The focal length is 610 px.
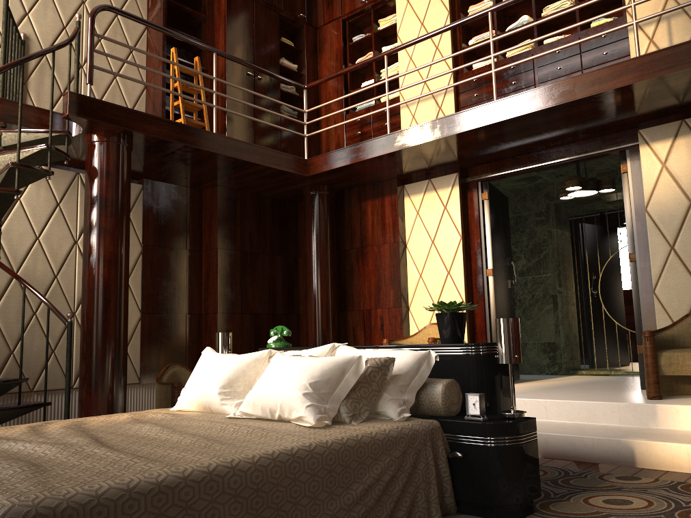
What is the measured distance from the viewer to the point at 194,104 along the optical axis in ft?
17.7

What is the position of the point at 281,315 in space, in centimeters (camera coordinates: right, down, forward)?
(-66, 58, 623)

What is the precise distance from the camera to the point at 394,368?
253 centimetres

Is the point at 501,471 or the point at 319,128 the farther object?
the point at 319,128

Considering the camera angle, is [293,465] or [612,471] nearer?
[293,465]

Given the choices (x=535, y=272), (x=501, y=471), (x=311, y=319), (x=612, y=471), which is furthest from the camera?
(x=535, y=272)

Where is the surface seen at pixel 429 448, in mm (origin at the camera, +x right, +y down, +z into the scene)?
(316, 711, 2266)

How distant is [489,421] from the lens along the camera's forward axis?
2.33 m

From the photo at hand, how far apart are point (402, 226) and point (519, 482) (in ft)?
11.8

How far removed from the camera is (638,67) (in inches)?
146

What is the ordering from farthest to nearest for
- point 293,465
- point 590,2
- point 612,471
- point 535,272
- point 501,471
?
point 535,272 > point 590,2 > point 612,471 > point 501,471 > point 293,465

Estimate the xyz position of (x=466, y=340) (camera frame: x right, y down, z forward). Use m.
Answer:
(1.03, 0.70, 5.18)

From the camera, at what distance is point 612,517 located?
7.39 ft

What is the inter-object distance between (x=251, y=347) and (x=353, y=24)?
3660 mm

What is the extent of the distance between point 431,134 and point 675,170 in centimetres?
173

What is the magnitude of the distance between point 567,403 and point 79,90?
14.9 feet

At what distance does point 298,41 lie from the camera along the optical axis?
22.2 ft

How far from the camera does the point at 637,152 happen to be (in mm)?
4500

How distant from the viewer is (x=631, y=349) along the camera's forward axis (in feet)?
19.9

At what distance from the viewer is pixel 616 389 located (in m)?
4.48

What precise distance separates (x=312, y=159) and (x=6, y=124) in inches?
96.8

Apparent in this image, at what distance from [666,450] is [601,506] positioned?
846 millimetres
